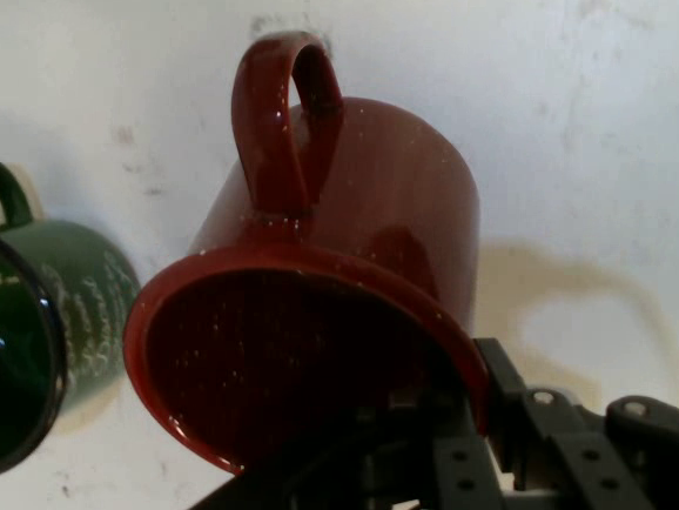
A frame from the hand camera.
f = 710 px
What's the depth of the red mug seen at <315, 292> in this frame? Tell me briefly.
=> Roughly 22.7 centimetres from the viewpoint.
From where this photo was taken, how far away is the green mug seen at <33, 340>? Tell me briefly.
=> Estimated at 31.8 centimetres.
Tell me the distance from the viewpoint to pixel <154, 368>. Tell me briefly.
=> 17.5 centimetres.
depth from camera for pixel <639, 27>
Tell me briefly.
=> Depth: 26.8 centimetres.
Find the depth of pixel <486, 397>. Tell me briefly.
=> 15.6 centimetres, roughly.
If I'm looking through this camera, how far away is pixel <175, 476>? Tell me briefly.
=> The camera is 32.3 centimetres from pixel <175, 476>.
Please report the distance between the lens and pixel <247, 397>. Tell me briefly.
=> I'd say 20.4 centimetres.
